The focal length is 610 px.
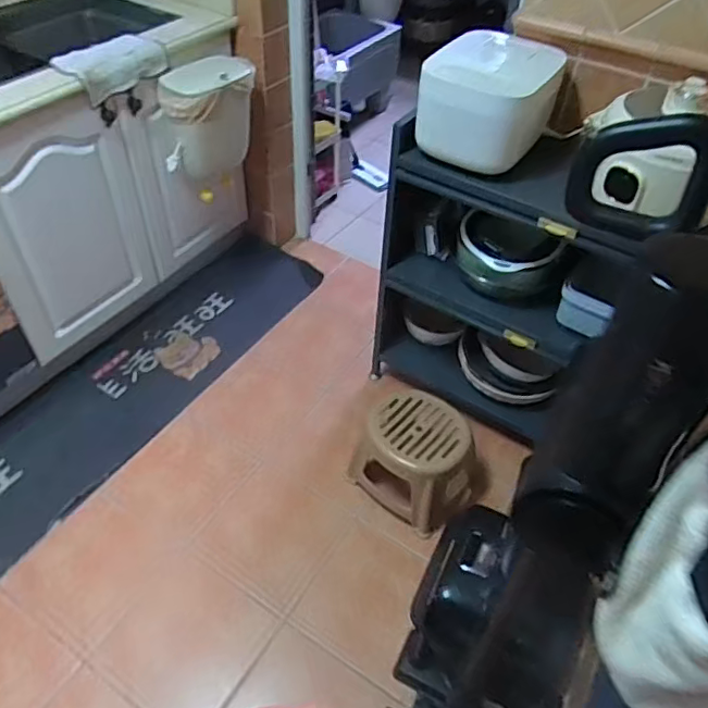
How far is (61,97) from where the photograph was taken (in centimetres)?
128.8

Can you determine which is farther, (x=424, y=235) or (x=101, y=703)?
(x=424, y=235)

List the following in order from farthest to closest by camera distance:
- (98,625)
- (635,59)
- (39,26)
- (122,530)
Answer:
(39,26)
(122,530)
(98,625)
(635,59)

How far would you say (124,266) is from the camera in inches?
66.21

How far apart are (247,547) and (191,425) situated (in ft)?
1.242

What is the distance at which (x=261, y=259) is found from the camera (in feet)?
6.553

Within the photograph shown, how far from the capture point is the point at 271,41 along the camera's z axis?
1623 mm

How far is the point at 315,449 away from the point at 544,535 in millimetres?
639

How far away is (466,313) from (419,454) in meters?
0.353

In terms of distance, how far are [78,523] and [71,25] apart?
4.317 feet

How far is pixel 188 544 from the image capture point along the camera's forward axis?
141.1 centimetres

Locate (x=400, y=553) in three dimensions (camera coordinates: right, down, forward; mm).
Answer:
(110, 468, 1431)

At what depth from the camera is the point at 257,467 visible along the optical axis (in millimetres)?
1546

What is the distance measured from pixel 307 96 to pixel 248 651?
1.493 m

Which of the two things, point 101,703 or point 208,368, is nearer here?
point 101,703

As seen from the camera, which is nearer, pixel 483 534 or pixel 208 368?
pixel 483 534

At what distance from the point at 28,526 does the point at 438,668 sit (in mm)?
984

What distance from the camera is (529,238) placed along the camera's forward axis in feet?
4.446

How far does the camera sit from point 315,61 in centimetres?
187.6

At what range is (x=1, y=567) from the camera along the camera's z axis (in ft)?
4.480

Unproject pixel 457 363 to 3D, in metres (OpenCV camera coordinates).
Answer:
(0.272, 0.026, 1.599)

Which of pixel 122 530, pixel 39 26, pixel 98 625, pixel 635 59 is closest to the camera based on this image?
pixel 635 59

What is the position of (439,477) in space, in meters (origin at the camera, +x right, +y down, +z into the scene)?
(0.195, 0.281, 1.380)
